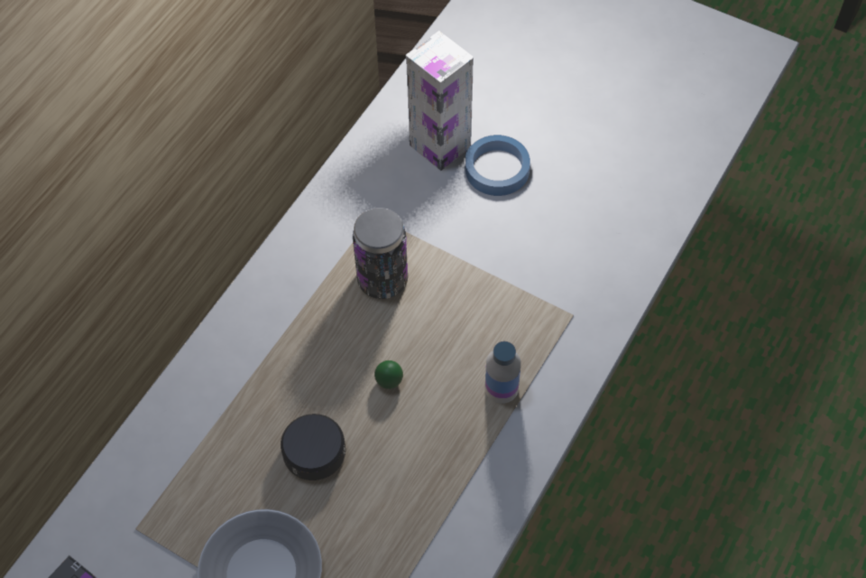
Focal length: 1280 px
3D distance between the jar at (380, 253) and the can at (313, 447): 0.3m
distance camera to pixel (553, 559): 2.5m
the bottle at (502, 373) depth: 1.7m
